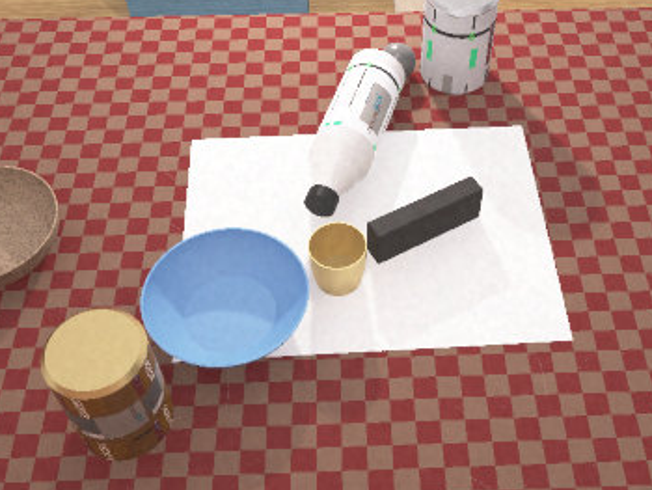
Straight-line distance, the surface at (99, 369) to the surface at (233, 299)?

About 7 inches.

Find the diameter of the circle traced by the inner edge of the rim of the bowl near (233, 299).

About 5 inches.

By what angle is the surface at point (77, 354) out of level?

About 0°.

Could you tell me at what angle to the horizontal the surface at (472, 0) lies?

About 2°.

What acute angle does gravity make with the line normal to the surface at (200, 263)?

About 43°.

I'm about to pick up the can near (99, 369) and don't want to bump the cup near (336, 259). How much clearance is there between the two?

About 6 inches.

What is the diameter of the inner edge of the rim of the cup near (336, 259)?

About 2 inches.

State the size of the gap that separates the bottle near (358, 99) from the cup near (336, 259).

About 1 inch.

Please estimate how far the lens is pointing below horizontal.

About 53°.

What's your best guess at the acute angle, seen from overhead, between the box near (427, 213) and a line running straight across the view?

About 28°.

